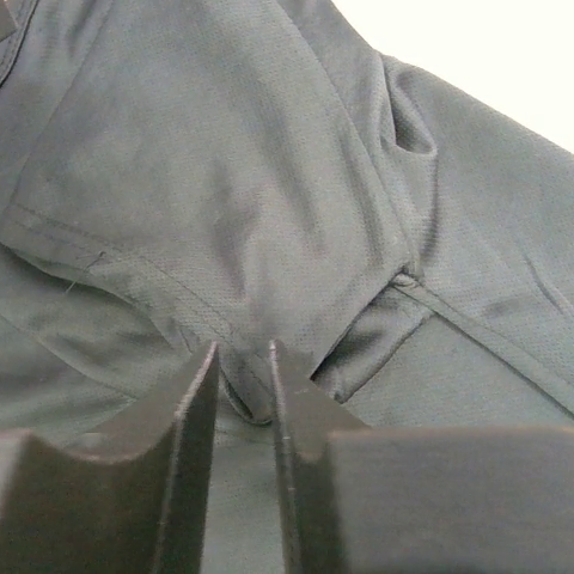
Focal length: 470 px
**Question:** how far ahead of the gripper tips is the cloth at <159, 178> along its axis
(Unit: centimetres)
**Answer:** 8 centimetres

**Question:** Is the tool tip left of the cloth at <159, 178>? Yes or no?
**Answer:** no

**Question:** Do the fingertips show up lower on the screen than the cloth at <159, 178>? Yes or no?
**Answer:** yes

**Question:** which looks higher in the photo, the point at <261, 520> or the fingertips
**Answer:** the fingertips

